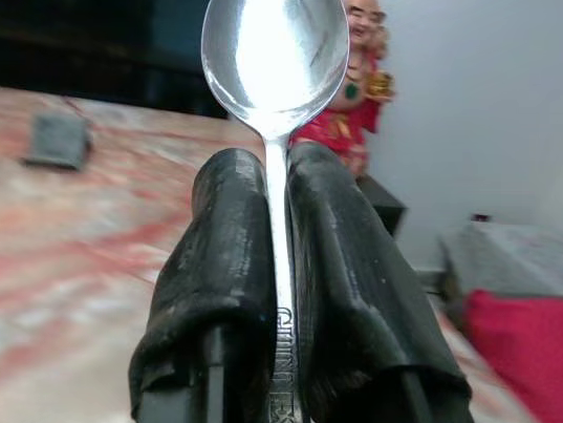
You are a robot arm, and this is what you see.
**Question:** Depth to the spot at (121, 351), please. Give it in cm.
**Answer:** ~24.3 cm.

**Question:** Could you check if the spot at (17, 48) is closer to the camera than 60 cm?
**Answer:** No.

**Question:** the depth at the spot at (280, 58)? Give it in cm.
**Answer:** ~11.3 cm.

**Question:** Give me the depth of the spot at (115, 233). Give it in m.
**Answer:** ~0.353 m.

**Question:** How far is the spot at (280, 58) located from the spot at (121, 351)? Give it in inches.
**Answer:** ~8.0 in.

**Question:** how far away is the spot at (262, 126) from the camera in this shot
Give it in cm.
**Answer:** ~10.9 cm.

